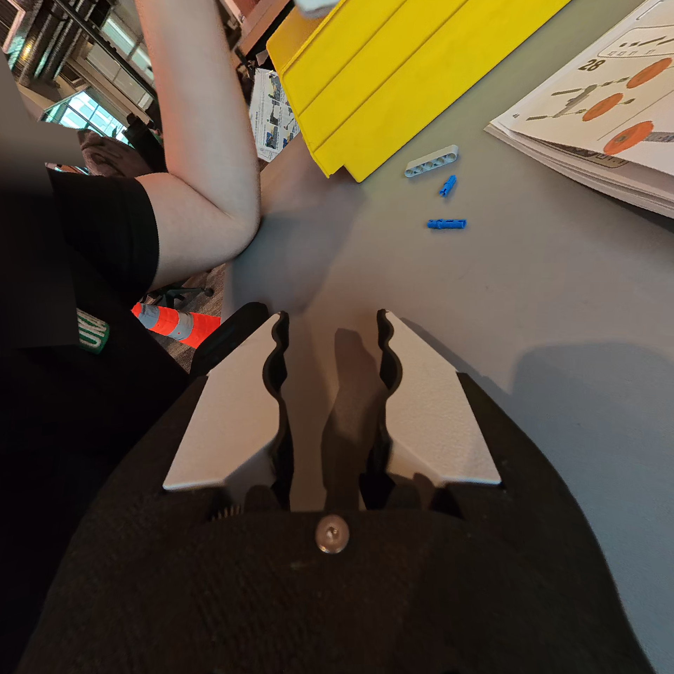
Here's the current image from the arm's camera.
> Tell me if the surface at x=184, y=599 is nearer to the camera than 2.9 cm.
no
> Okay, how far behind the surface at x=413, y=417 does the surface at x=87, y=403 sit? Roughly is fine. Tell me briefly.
Something like 11 cm.
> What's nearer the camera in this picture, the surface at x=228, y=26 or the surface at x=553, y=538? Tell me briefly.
The surface at x=553, y=538, it seems.
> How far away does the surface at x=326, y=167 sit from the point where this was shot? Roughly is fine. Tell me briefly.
Approximately 24 cm.
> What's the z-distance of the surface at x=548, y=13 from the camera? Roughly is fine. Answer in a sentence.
I'd say 20 cm.
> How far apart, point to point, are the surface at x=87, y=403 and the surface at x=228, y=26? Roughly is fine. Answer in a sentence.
It comes to 669 cm.
